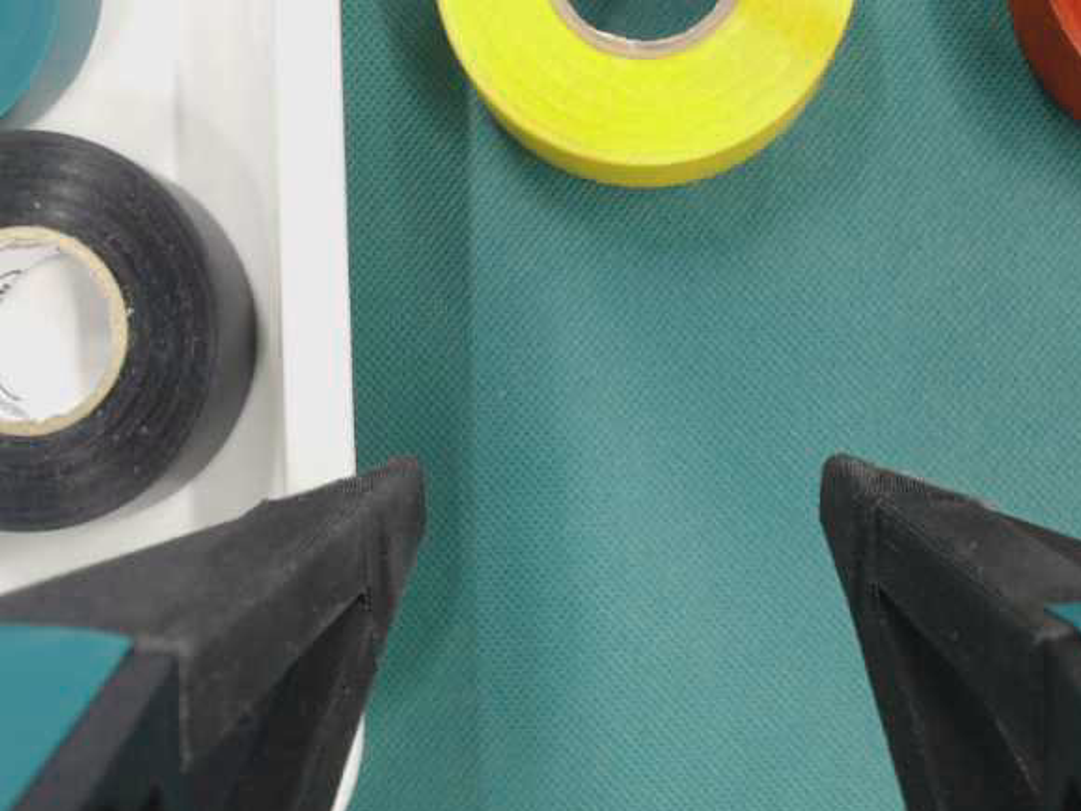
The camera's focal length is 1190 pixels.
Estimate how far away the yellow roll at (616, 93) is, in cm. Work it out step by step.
Actual size ≈ 5.7 cm
Edges: (481, 93), (813, 93)
Size in pixels = 813 - 481 = 332 px
Distance from the camera = focal length · actual size / size in pixels = 1190 · 5.7 / 332 = 20.4 cm
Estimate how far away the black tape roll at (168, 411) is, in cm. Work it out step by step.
Actual size ≈ 5.9 cm
Edges: (127, 161), (127, 502)
Size in pixels = 502 - 161 = 341 px
Distance from the camera = focal length · actual size / size in pixels = 1190 · 5.9 / 341 = 20.6 cm
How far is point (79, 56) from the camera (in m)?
0.216
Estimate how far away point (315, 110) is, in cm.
18.2
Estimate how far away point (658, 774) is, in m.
0.222
